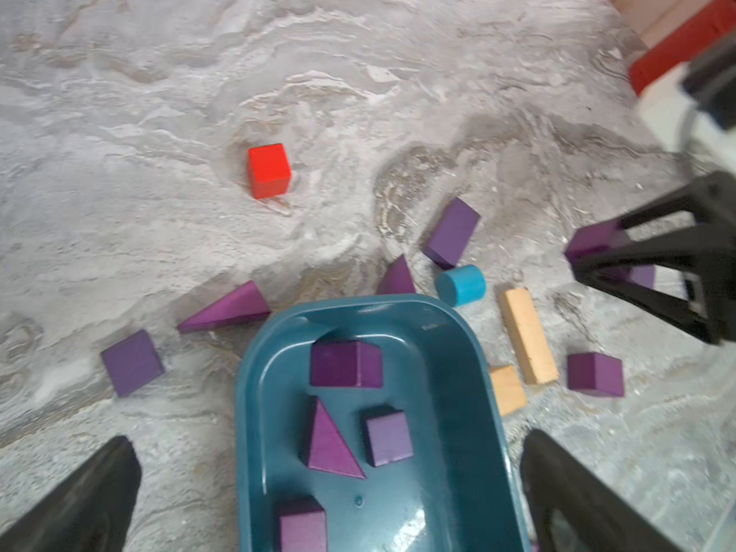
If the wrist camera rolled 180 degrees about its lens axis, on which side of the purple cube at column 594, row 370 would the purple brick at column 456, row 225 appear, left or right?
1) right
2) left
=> 1) right
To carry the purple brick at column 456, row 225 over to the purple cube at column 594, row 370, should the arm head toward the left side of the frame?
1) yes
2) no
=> 2) no
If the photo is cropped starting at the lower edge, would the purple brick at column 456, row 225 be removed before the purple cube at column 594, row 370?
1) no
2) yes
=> 1) no
